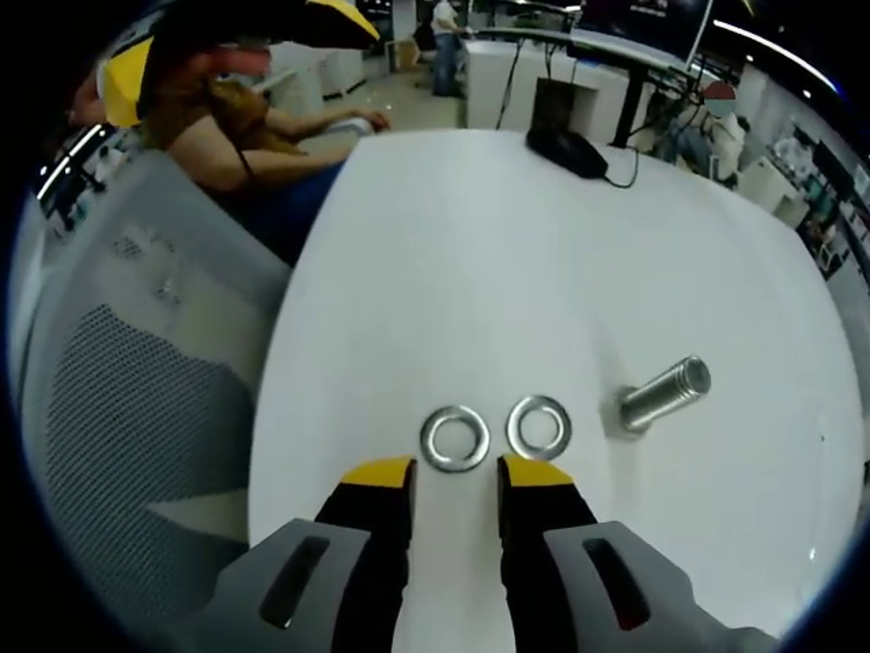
Any idea how wide the small washer at <451, 414> is (millimetres)? Format: JSON

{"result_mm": 36}

What distance is the small washer at <451, 414> from the camera at (millimetres)? Format: JSON

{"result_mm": 149}

